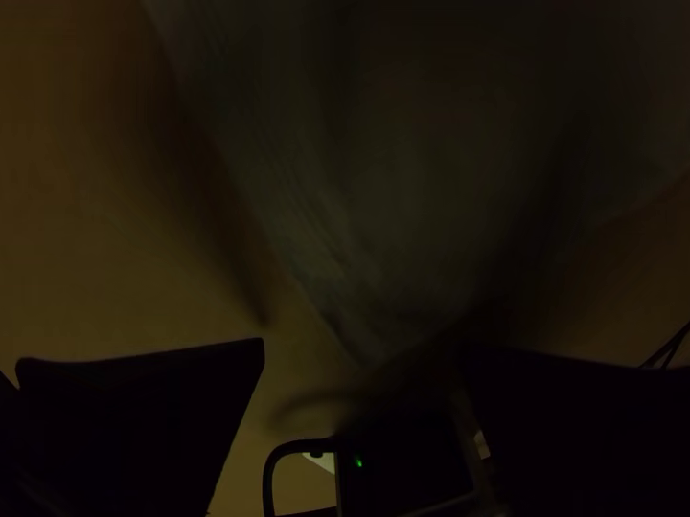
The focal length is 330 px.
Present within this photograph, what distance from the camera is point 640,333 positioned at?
0.478 feet

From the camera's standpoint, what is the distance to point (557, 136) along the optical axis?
0.090 metres

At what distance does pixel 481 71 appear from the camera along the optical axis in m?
0.080

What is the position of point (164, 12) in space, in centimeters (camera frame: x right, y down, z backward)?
(-5.4, -7.2, -6.5)

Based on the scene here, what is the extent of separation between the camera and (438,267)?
11.1 cm

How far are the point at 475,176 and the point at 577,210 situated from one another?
4.9cm

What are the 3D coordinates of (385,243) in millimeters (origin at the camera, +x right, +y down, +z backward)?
(13, -5, -106)

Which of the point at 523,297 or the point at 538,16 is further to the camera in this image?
the point at 523,297

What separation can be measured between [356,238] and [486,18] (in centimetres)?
8.2

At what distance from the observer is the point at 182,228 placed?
0.326 ft

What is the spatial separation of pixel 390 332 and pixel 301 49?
0.335 feet

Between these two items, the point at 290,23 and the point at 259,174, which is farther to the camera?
the point at 259,174

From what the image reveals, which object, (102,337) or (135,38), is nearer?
(135,38)

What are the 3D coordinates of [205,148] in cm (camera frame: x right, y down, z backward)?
(-4.1, -3.2, -8.8)

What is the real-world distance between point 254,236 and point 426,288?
6.2cm

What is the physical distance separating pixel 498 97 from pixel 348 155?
50 mm

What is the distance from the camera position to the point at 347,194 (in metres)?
0.098

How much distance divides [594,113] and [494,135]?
0.150 ft

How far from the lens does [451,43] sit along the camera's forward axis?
0.250ft

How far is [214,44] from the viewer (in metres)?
0.073

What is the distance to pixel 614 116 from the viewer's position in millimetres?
85
